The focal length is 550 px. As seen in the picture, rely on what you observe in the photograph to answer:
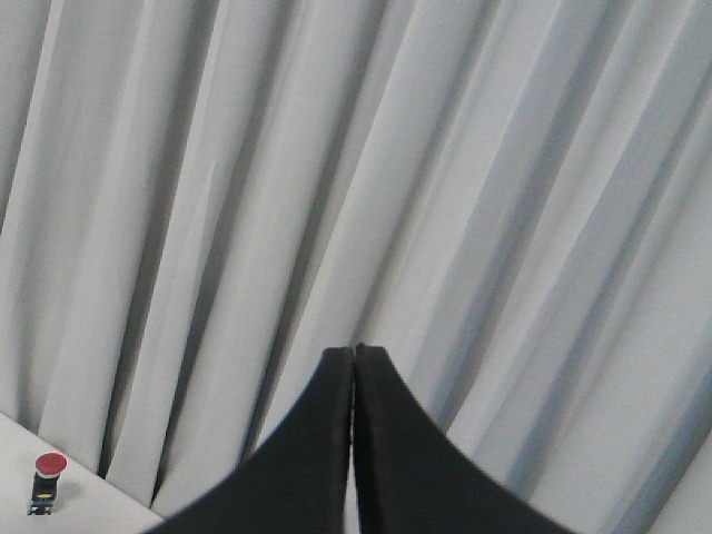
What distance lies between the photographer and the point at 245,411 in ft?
2.454

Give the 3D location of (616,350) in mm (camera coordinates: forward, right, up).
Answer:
(587, 281, -103)

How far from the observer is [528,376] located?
621 millimetres

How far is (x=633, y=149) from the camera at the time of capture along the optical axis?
1.809 feet

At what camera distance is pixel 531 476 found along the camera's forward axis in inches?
25.75

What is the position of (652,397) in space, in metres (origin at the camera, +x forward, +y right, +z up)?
(0.564, 0.306, -0.147)

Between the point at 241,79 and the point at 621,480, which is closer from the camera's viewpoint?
the point at 621,480

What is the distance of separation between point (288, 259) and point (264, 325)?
9.3 centimetres

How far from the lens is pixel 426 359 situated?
25.19 inches

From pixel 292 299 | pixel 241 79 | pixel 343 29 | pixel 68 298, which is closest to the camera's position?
pixel 343 29

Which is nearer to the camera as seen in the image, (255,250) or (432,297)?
(432,297)

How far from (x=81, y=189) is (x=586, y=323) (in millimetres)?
708

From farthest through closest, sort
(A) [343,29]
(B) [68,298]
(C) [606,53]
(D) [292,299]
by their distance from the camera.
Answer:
(B) [68,298] > (D) [292,299] > (A) [343,29] > (C) [606,53]

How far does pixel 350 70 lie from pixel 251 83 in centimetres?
12.9

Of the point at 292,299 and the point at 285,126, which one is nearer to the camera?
the point at 285,126

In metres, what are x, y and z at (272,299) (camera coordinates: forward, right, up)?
(0.703, -0.104, -0.059)

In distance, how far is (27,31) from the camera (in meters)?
0.791

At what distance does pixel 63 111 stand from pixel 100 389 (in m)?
0.409

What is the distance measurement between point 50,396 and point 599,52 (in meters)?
0.903

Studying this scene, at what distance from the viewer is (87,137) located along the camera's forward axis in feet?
2.609

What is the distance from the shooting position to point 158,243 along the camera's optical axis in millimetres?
784

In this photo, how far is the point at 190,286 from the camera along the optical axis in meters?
0.731

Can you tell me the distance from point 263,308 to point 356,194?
0.648 ft
